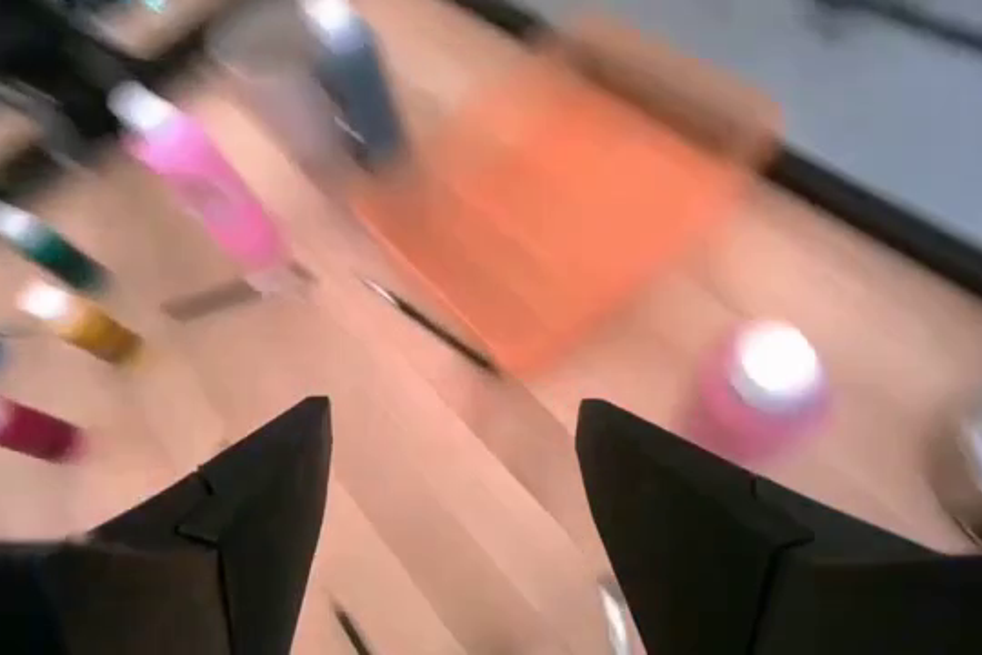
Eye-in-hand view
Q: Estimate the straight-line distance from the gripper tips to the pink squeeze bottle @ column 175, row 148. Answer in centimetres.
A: 37.4 cm
